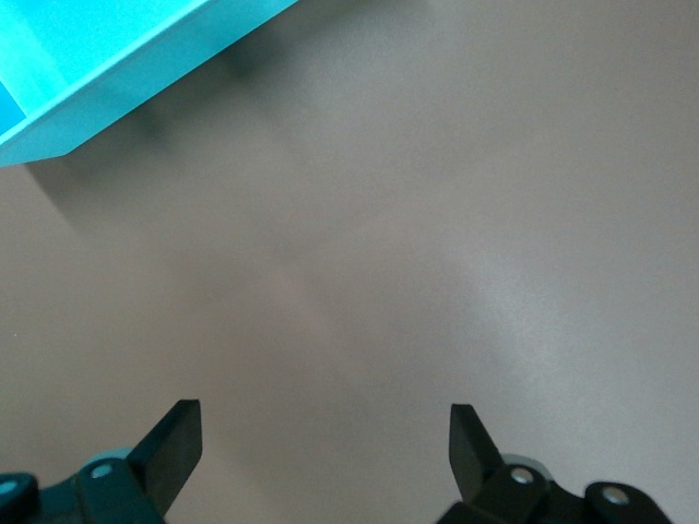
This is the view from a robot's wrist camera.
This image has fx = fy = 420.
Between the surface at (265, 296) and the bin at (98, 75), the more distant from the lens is the surface at (265, 296).
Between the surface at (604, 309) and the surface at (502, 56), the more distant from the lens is the surface at (604, 309).
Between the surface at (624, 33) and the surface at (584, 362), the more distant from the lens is the surface at (584, 362).
